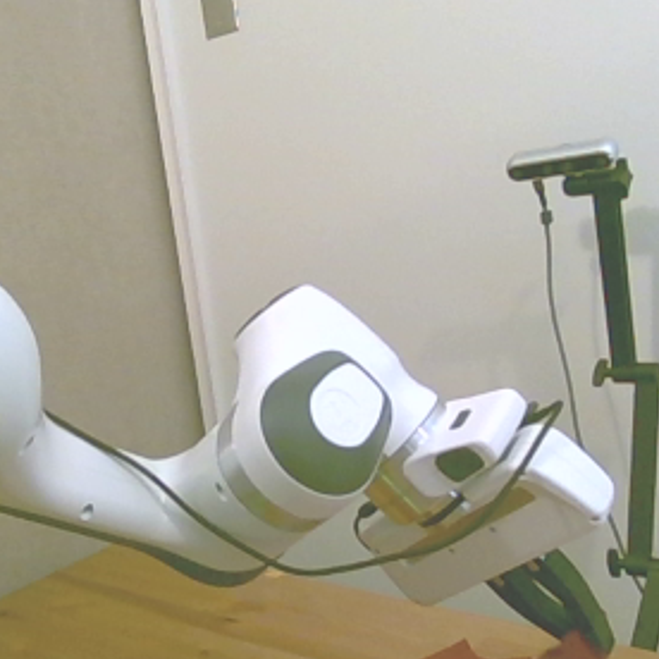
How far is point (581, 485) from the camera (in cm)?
59.5
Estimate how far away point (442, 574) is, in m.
0.707
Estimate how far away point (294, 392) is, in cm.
56.0
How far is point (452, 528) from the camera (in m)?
0.677
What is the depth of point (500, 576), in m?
0.688
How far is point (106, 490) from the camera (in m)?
0.598
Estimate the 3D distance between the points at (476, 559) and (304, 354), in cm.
20.5
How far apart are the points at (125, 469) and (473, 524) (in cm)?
24.5
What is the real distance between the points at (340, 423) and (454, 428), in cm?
10.2
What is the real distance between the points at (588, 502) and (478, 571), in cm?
11.8
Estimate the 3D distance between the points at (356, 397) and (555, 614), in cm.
23.8
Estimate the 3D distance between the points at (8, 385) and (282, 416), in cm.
16.3
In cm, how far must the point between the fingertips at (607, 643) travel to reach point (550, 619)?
4.6
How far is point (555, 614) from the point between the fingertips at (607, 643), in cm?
4.7
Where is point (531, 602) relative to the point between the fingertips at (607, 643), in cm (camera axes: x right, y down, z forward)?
-5.6, -3.0, -0.2
